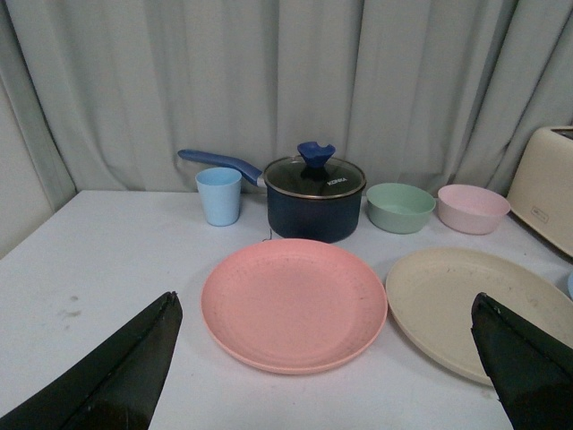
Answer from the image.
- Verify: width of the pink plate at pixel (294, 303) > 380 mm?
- No.
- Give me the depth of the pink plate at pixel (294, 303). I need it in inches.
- 18.1 in.
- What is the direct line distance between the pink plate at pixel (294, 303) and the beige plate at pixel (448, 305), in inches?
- 7.8 in.
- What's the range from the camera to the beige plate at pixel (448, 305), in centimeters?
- 45.5 cm.
